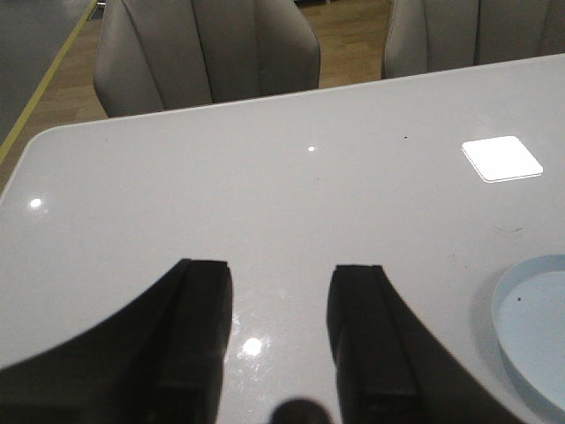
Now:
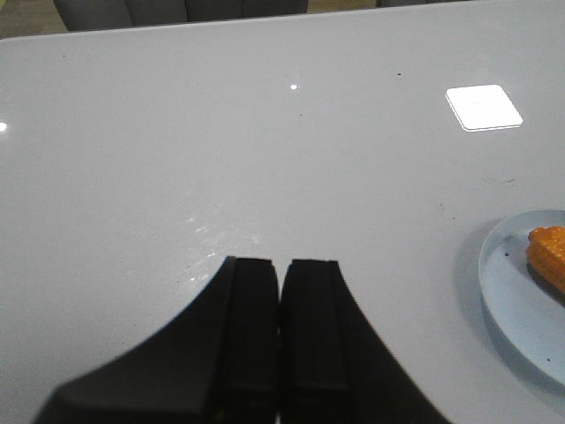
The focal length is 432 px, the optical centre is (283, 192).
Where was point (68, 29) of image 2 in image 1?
[108, 116]
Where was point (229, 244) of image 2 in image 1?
[257, 300]
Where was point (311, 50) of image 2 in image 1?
[324, 121]
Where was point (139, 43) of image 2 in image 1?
[172, 124]
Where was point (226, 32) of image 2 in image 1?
[247, 109]
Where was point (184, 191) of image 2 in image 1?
[216, 253]
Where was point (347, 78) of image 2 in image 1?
[358, 143]
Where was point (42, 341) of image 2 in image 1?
hidden
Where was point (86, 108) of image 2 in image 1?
[126, 183]
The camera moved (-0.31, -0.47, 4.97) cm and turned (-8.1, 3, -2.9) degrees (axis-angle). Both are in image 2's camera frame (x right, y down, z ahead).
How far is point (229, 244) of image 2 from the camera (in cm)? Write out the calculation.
Match in image 1: (257, 300)
Lens distortion: small
With the camera's turn undone = (257, 300) rotated by (8.1, -3, 2.9) degrees = (231, 235)
Shift in y = 235 - 244 = -9 px, too small to triangulate
Depth: about 44.3 cm
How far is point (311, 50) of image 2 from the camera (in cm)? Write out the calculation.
Match in image 1: (324, 121)
Lens distortion: small
With the camera's turn undone = (324, 121) rotated by (8.1, -3, 2.9) degrees = (307, 58)
Shift in y = 58 - 50 = 8 px, too small to triangulate
Depth: about 66.4 cm
